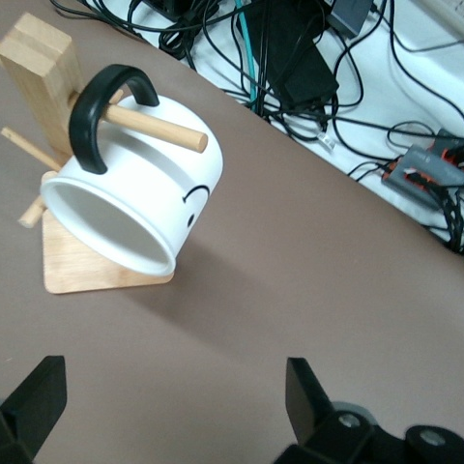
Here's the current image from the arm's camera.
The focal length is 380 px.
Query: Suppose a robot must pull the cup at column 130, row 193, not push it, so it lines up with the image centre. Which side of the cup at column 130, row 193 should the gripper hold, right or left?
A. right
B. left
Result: A
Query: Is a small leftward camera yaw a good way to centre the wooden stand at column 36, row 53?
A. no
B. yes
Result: B
